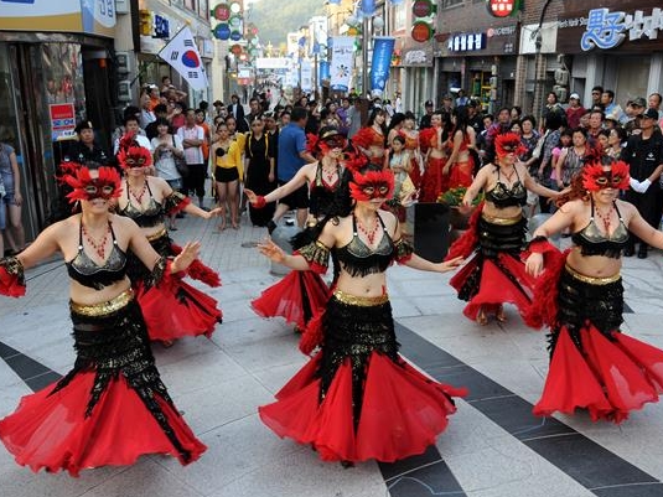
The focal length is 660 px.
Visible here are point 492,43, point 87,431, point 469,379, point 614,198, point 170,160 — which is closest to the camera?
point 87,431

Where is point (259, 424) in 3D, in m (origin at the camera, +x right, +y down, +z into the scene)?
(-0.52, 1.26, 4.75)

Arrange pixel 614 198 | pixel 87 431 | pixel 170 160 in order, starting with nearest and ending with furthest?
pixel 87 431
pixel 614 198
pixel 170 160

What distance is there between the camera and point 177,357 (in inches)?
234

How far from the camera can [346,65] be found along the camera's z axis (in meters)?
16.7

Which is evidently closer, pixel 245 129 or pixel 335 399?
pixel 335 399

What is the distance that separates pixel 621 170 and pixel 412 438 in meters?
2.24

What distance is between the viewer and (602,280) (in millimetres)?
4598

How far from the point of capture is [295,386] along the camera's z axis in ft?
14.8

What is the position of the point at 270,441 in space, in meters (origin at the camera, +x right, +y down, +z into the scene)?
(-0.41, 1.32, 4.52)

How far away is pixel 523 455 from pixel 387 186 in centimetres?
198

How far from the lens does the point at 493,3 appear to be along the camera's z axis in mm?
19155

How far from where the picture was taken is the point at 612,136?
898 cm

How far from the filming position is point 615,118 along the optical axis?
36.2 ft

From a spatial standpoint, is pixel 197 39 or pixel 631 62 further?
pixel 197 39

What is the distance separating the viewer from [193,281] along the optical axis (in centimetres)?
795

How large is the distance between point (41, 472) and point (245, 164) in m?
7.92

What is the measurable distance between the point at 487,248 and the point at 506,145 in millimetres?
1007

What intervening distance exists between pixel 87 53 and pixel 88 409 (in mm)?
10198

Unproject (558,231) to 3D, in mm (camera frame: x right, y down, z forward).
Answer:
(1615, -123, 4683)

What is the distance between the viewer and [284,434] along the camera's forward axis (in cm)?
414

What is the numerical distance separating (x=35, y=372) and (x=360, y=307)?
10.2 feet

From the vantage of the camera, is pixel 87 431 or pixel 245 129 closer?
pixel 87 431
